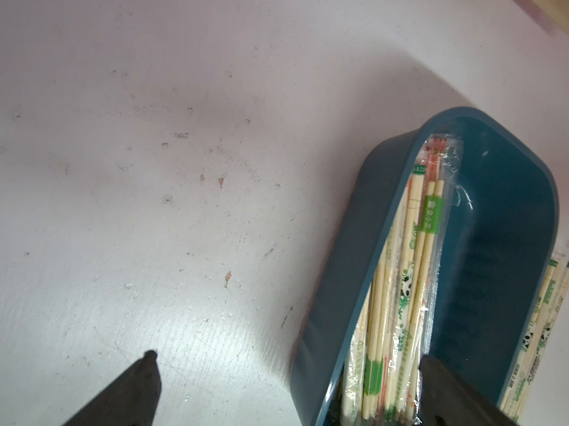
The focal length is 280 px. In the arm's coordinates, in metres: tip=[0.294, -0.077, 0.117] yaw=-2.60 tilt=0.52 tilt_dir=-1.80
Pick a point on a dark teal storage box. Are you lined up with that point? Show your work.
Dark teal storage box: at (502, 229)
Going straight down, the gripper lands at: (229, 283)
Error right in the picture ≈ 0.240 m
Error up in the picture ≈ 0.026 m
Picture right, in the arm's axes = (cos(yaw), sin(yaw)) = (cos(-2.60), sin(-2.60)) = (-0.857, -0.516)
Picture up, in the arm's axes = (-sin(yaw), cos(yaw)) = (0.516, -0.857)
Move = error right * picture right + error up * picture up = 0.240 * (-0.857, -0.516) + 0.026 * (0.516, -0.857) = (-0.192, -0.146) m
New position = tip + move = (0.294, -0.077) + (-0.192, -0.146) = (0.102, -0.223) m
Distance to move = sqrt((-0.192)^2 + (-0.146)^2) = 0.241 m
Lined up (within 0.02 m)? 0.241 >= 0.02, so no
